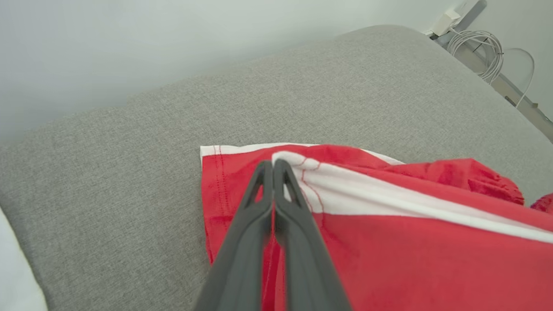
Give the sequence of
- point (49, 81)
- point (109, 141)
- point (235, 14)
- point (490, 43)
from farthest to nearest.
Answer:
1. point (490, 43)
2. point (235, 14)
3. point (49, 81)
4. point (109, 141)

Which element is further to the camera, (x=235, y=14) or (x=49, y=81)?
(x=235, y=14)

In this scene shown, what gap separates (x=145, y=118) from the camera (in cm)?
23.2

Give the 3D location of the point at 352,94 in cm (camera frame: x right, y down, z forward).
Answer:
(9.2, -7.4, 32.0)

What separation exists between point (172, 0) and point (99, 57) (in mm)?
120

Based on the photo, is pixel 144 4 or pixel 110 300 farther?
pixel 144 4

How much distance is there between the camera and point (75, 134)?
208 mm

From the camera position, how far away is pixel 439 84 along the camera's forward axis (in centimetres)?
39.1

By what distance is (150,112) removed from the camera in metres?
0.238

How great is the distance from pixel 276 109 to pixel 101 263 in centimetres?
19.9

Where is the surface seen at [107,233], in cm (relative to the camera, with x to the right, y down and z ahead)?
(-11.5, 5.4, 17.2)

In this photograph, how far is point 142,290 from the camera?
160 mm

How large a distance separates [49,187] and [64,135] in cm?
4.9

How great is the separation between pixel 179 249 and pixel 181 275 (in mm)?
17

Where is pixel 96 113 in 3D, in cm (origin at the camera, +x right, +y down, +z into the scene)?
(-16.0, -3.7, 22.2)

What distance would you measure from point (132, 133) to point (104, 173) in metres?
0.042

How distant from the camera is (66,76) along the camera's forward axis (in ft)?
0.998

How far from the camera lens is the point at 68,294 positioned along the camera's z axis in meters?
0.148

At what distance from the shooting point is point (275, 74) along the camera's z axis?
30.9cm

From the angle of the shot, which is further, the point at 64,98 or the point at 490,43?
the point at 490,43

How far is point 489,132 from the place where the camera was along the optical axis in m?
0.361

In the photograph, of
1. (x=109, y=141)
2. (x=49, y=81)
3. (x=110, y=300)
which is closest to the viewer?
(x=110, y=300)
